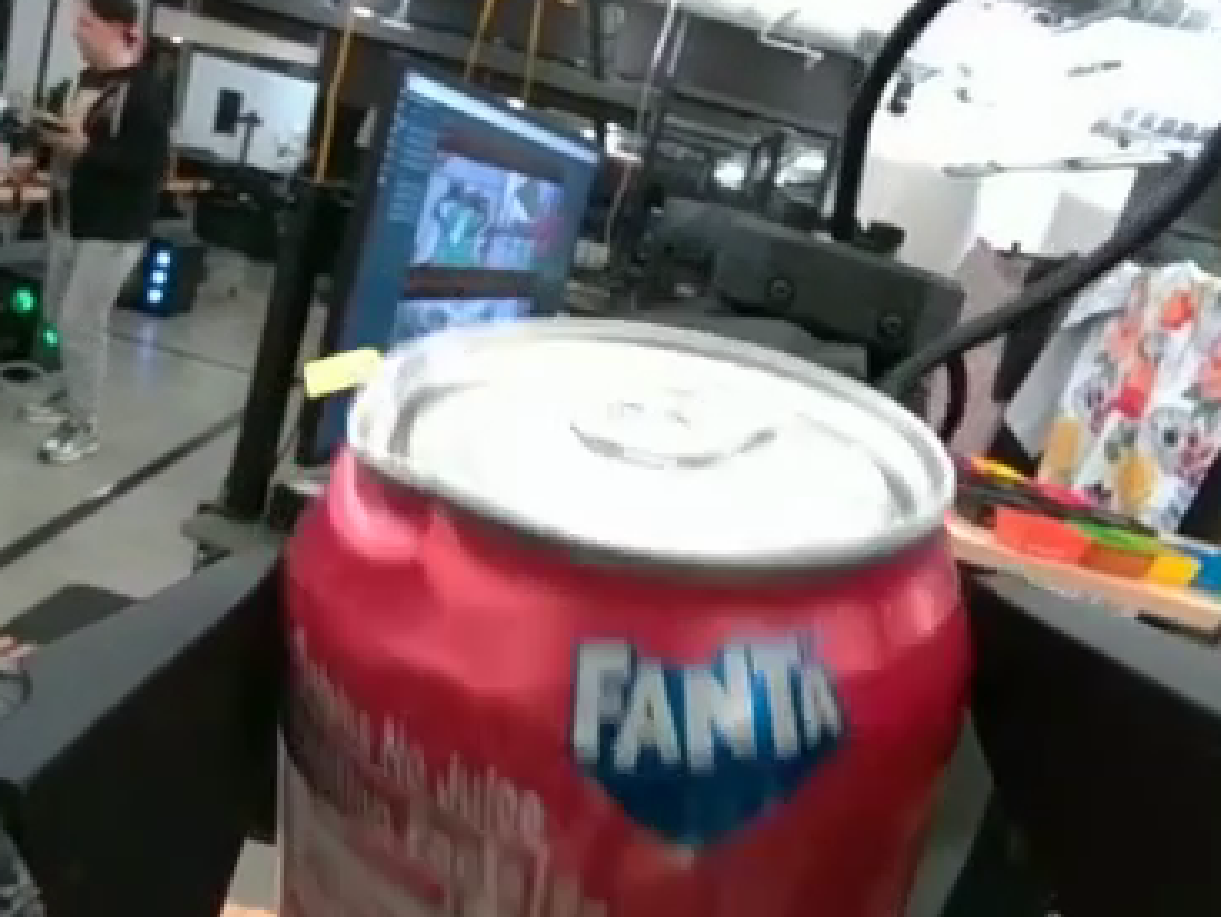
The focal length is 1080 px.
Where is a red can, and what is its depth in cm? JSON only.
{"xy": [632, 635], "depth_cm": 7.9}
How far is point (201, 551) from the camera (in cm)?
123.5
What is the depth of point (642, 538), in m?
0.081
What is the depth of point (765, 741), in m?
0.079
